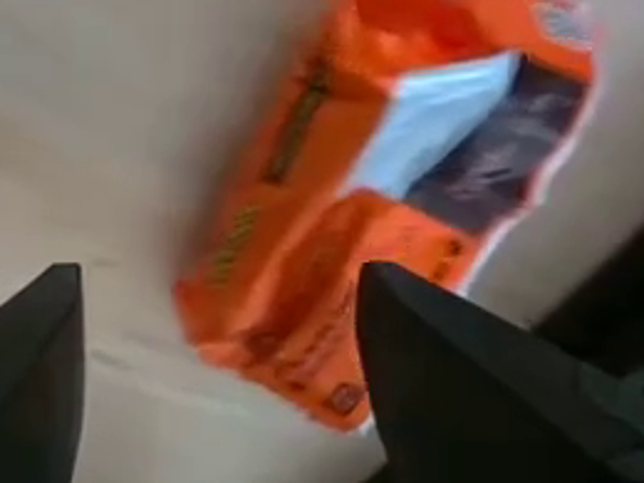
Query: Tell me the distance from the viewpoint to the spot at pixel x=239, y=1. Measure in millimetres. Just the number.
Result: 122
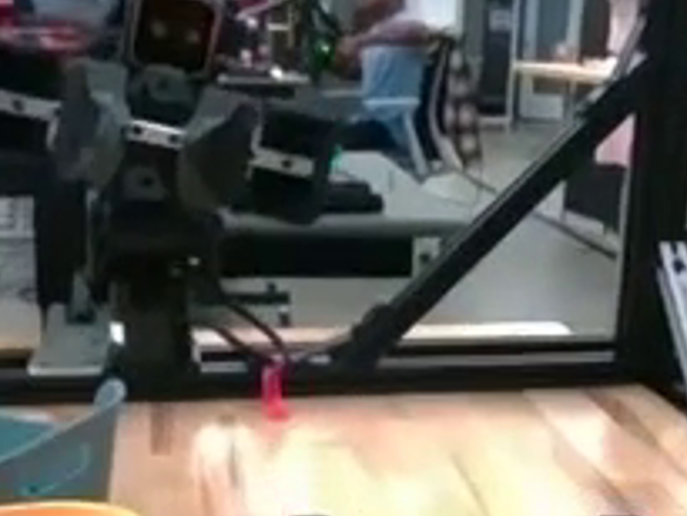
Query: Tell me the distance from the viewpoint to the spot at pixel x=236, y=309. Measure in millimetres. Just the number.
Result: 774
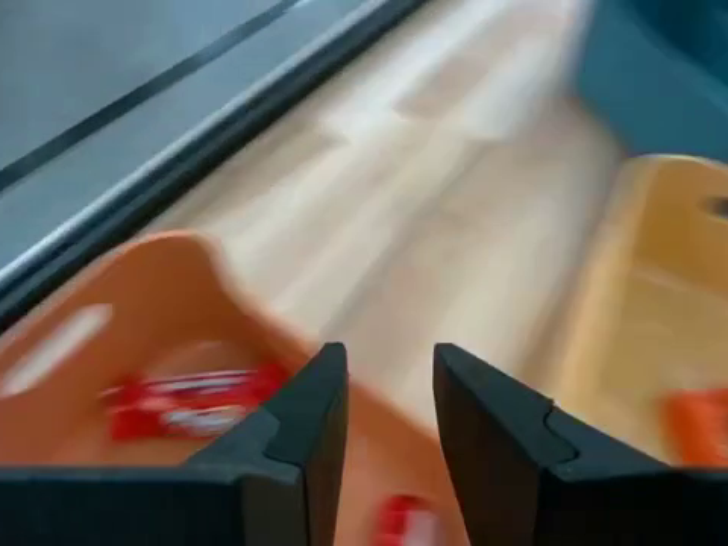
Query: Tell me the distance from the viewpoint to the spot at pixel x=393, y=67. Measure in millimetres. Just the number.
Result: 408
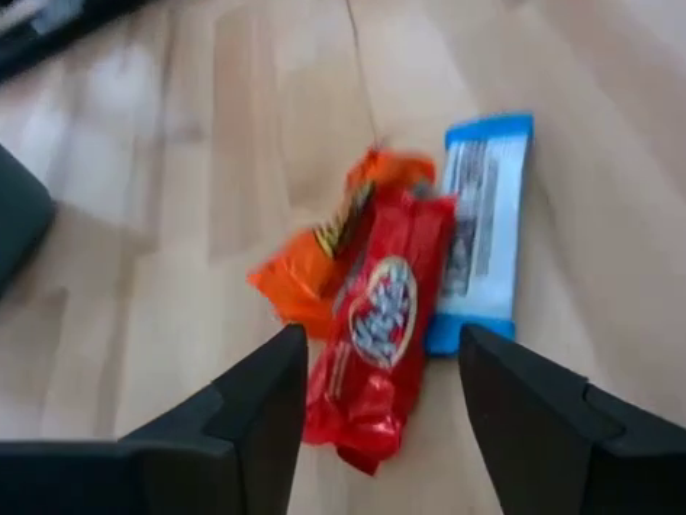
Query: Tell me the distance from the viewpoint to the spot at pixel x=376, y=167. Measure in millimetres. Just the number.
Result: 177
